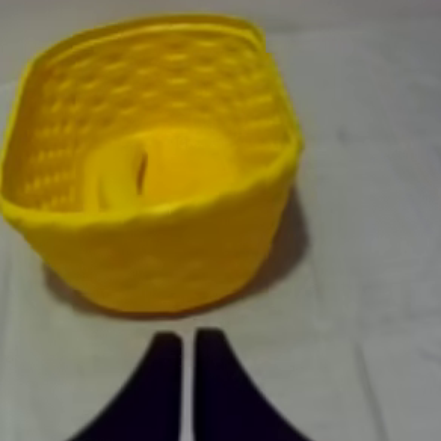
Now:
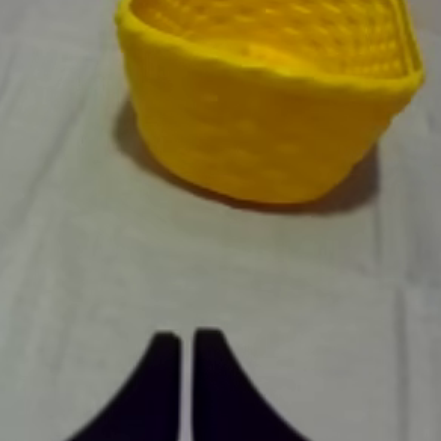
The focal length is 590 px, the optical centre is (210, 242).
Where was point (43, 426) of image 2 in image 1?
out of view
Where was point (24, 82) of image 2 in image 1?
out of view
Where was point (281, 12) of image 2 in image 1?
[160, 90]
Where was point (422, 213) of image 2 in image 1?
[356, 246]
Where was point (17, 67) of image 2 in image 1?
out of view
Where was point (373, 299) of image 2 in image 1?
[331, 360]
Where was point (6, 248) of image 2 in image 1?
out of view
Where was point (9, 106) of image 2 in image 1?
out of view
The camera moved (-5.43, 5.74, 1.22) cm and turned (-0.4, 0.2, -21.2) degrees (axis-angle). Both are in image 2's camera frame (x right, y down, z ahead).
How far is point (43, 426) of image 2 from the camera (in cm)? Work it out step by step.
Match in image 1: out of view, so can't triangulate
Depth by eye ~ 25.7 cm
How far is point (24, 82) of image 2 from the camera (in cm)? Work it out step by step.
Match in image 1: out of view, so can't triangulate
Depth by eye ~ 41.9 cm
